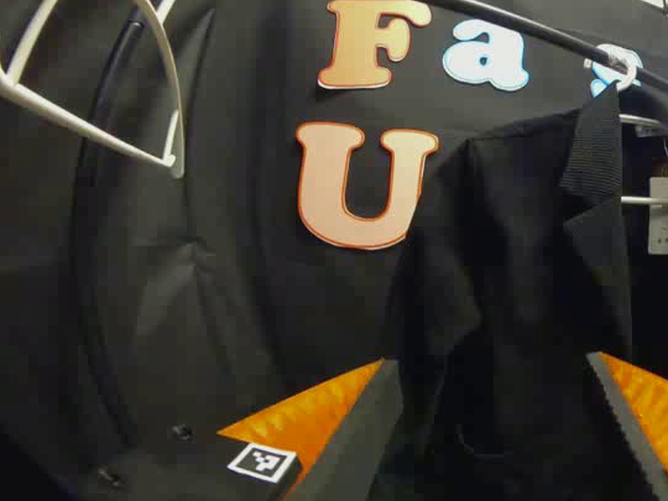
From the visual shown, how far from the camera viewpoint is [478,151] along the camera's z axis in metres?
0.377

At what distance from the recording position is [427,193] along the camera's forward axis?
16.51 inches

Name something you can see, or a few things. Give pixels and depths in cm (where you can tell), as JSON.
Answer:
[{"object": "black jacket", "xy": [544, 313], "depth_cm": 33.7}, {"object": "empty white hanger", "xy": [73, 53]}]

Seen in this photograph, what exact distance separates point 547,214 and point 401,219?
55.6 cm

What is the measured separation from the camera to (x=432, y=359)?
1.275 ft

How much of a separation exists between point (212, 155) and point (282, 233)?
0.911ft

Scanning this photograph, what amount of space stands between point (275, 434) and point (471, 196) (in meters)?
0.341

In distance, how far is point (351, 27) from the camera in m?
0.879

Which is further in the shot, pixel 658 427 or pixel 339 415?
pixel 339 415

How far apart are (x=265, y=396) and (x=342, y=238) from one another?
517 mm

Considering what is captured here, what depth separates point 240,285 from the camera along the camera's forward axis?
97.4 cm

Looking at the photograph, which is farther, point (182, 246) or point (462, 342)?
point (182, 246)

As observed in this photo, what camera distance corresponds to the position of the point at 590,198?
30.0 cm

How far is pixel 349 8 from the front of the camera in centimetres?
87.7

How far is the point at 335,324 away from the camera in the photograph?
0.940 metres

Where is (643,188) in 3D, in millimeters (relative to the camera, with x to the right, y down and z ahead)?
(314, -64, 310)

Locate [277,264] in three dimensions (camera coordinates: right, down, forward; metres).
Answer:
(-0.140, 0.040, 0.971)
